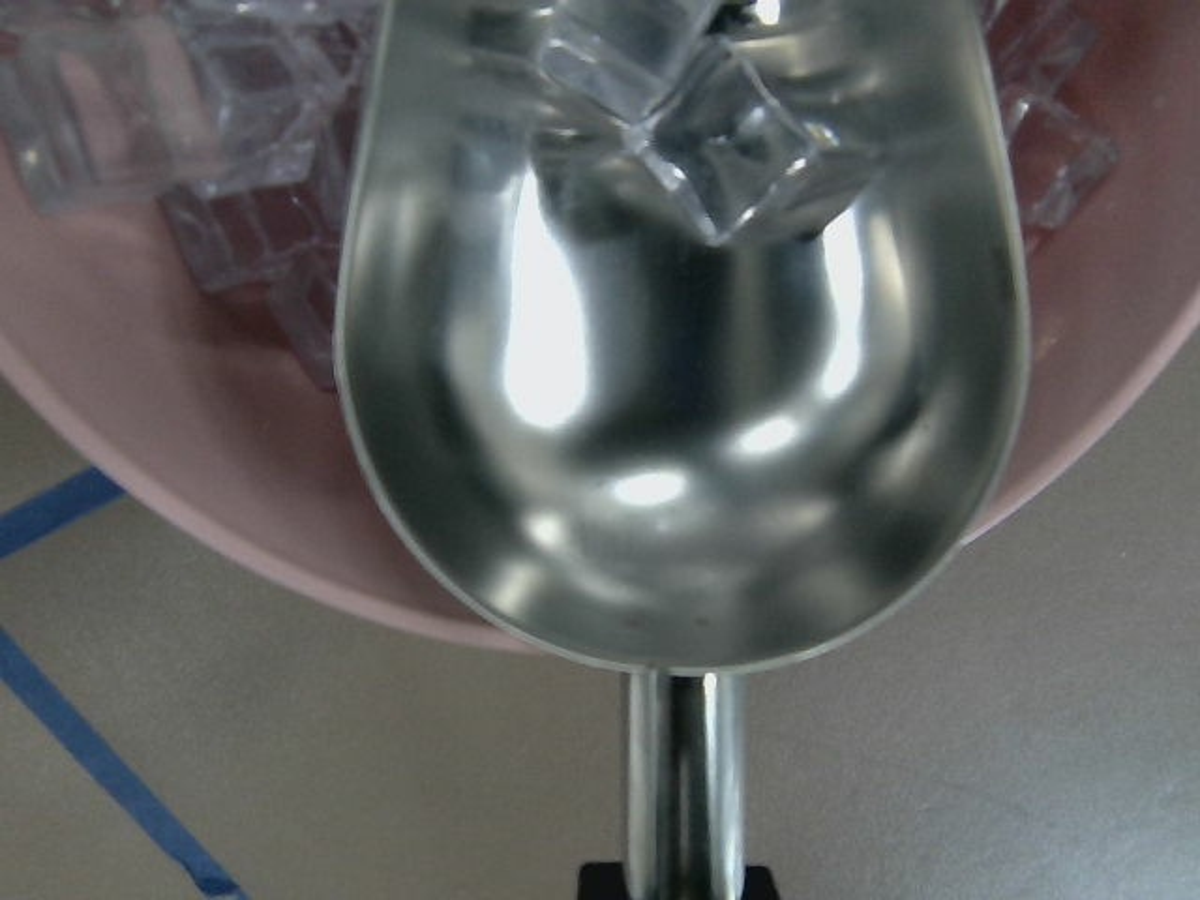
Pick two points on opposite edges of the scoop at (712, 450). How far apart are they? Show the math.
True size ≈ 9.8 cm
Edge pixels: (357, 450), (1005, 450)
Size in the image = 1005 - 357 = 648 px
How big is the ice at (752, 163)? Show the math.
True size ≈ 3.3 cm
Edge pixels: (675, 93), (822, 227)
Size in the image = √((822 - 675)² + (227 - 93)²) = 199 px
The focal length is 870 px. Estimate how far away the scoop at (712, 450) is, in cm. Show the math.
Depth = focal length · true size / size in the image = 870 · 9.8 / 648 = 13.2 cm
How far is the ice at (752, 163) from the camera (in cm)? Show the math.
Depth = focal length · true size / size in the image = 870 · 3.3 / 199 = 14.4 cm
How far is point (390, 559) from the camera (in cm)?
14.1
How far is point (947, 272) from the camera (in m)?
0.141
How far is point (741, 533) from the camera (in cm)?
13.8
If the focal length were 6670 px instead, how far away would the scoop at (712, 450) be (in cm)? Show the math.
Depth = focal length · true size / size in the image = 6670 · 9.8 / 648 = 100.9 cm
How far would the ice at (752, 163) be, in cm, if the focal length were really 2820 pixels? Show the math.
Depth = focal length · true size / size in the image = 2820 · 3.3 / 199 = 46.8 cm
